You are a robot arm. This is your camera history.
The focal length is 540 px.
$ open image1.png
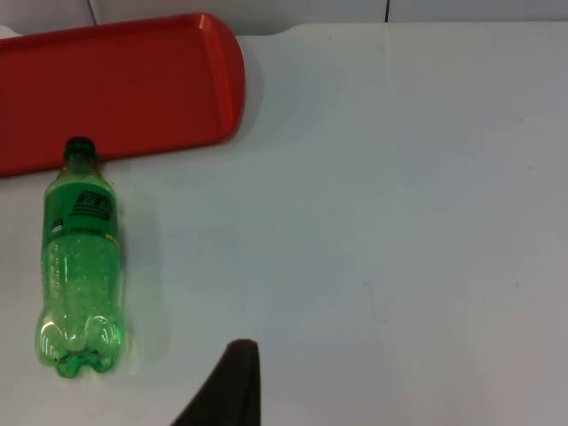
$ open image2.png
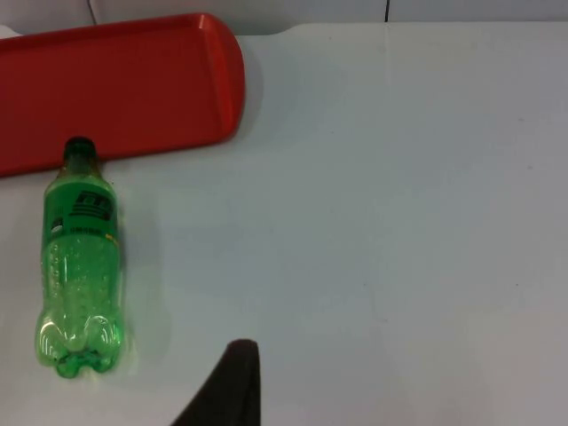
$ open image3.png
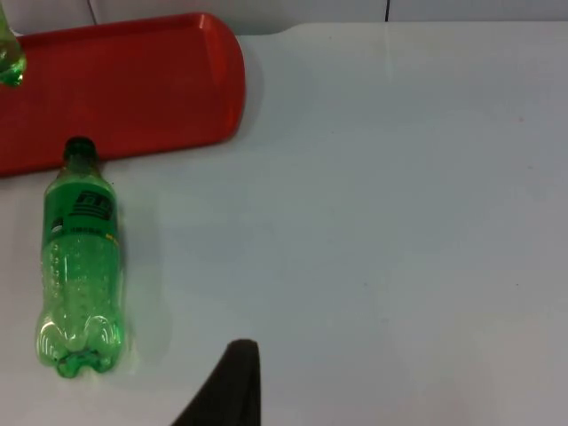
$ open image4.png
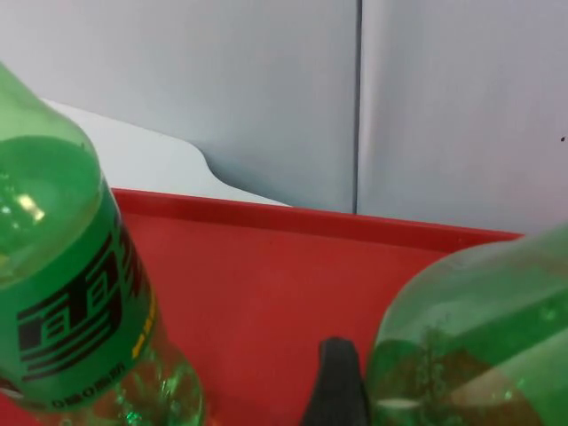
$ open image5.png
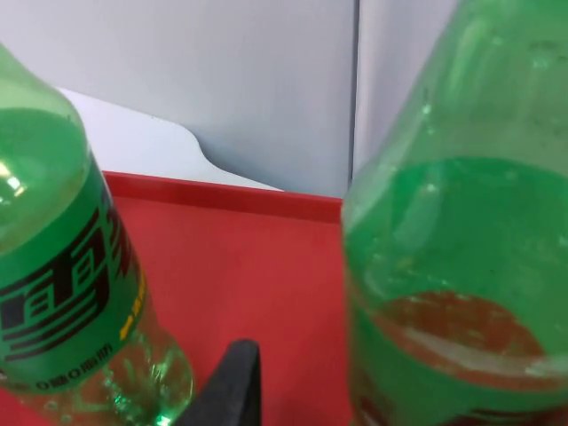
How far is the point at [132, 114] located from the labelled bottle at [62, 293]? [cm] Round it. 31
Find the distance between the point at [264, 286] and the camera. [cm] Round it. 32
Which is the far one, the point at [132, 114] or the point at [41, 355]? point at [132, 114]
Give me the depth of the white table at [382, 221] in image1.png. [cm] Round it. 51
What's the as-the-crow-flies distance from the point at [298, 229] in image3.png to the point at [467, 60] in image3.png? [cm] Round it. 33
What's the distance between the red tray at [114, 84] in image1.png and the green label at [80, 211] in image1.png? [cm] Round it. 26
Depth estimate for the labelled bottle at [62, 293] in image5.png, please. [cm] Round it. 14
